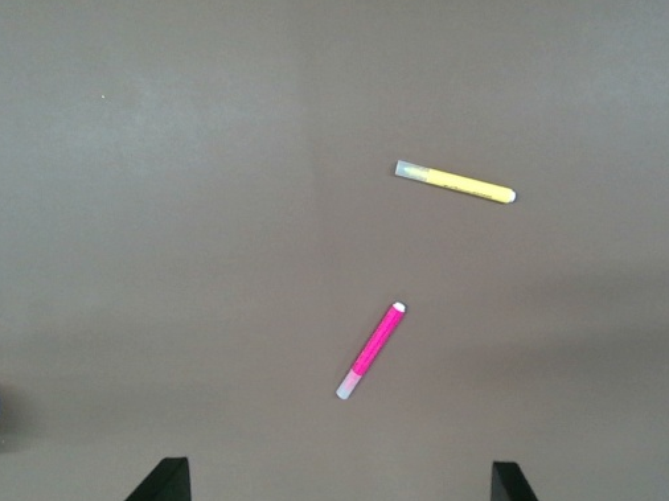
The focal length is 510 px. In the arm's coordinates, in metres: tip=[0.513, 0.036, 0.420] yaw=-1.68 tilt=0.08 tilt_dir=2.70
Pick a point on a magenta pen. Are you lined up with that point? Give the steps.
Magenta pen: pixel (395, 311)
Where the gripper would land: (376, 267)
Offset right in the picture ~ 0.022 m
Offset up in the picture ~ -0.051 m
Picture right, in the arm's axes = (cos(yaw), sin(yaw)) = (cos(-1.68), sin(-1.68)) = (-0.109, -0.994)
Picture up, in the arm's axes = (-sin(yaw), cos(yaw)) = (0.994, -0.109)
Move = offset right * picture right + offset up * picture up = 0.022 * (-0.109, -0.994) + (-0.051) * (0.994, -0.109) = (-0.053, -0.016) m
Goal = tip + move = (0.513, 0.036) + (-0.053, -0.016) = (0.460, 0.020) m
Distance to move = sqrt((-0.053)**2 + (-0.016)**2) = 0.055 m
Lined up (within 0.02 m)? 0.055 >= 0.02, so no
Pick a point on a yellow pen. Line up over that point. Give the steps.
Yellow pen: pixel (407, 171)
Where the gripper would land: (376, 267)
Offset right in the picture ~ 0.037 m
Offset up in the picture ~ 0.107 m
Picture right, in the arm's axes = (cos(yaw), sin(yaw)) = (cos(-1.68), sin(-1.68)) = (-0.109, -0.994)
Picture up, in the arm's axes = (-sin(yaw), cos(yaw)) = (0.994, -0.109)
Move = offset right * picture right + offset up * picture up = 0.037 * (-0.109, -0.994) + 0.107 * (0.994, -0.109) = (0.102, -0.048) m
Goal = tip + move = (0.513, 0.036) + (0.102, -0.048) = (0.615, -0.012) m
Distance to move = sqrt(0.102**2 + (-0.048)**2) = 0.113 m
Lined up to begin with (within 0.02 m)? 0.113 >= 0.02, so no
